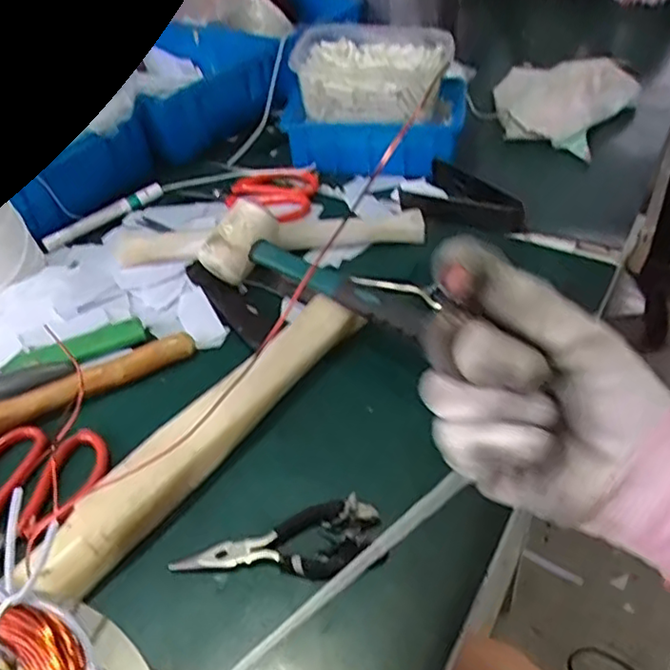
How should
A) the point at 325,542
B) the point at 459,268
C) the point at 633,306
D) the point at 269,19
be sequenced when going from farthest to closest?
1. the point at 633,306
2. the point at 269,19
3. the point at 325,542
4. the point at 459,268

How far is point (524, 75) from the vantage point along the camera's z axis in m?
0.804

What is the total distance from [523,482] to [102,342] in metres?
0.397

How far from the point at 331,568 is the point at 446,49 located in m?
0.516

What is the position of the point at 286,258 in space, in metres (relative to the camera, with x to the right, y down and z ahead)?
(-0.041, -0.065, 0.545)

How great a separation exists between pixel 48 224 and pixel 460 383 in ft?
1.788

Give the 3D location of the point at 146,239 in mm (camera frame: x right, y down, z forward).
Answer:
(-188, -95, 643)

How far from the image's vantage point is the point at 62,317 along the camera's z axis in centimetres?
55.9

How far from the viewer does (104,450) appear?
467 mm

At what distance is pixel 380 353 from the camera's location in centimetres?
49.3

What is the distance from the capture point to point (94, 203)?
68.5 centimetres

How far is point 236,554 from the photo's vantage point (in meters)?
0.399

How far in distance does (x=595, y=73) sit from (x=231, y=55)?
1.429 feet

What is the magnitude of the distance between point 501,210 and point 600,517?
387 mm

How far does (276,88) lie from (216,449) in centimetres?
48.5

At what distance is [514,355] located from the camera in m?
0.234

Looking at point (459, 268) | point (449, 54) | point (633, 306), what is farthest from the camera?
point (633, 306)

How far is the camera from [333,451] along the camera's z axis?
0.462 metres

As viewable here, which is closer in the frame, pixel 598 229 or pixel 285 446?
pixel 285 446

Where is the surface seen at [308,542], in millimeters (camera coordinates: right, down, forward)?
(-16, 131, 407)

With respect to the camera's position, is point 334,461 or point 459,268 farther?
point 334,461

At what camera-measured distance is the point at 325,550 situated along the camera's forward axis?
400mm
